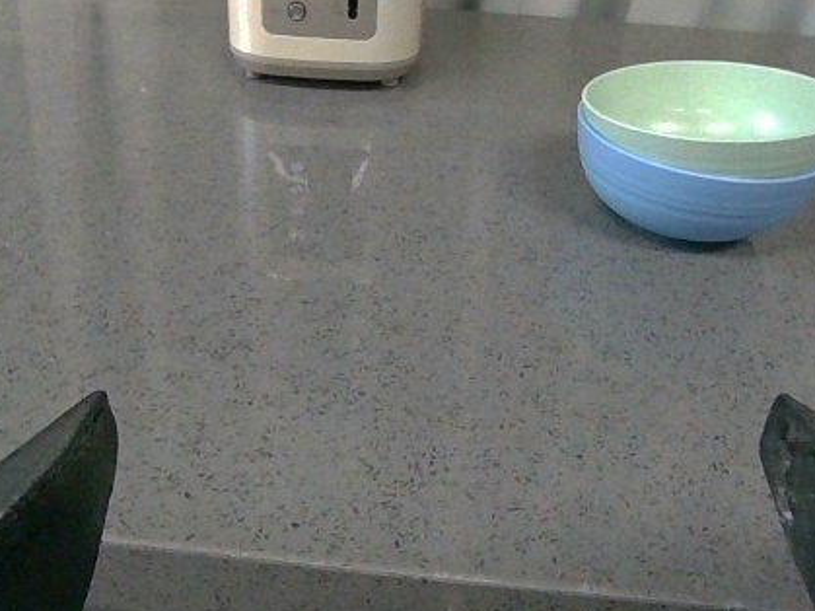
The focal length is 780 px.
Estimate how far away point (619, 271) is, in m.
0.400
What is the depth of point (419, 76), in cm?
64.4
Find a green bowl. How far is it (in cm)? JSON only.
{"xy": [720, 119], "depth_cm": 46.3}
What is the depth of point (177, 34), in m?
0.726
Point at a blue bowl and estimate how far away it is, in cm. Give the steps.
Position in the image: (664, 199)
Edge pixels: (582, 164), (801, 206)
Apparent size = √((801 - 582)² + (206 - 164)²) = 223 px
Actual size ≈ 11.2 cm
Distance from the camera = focal length · actual size / apparent size = 780 · 11.2 / 223 = 39.2 cm
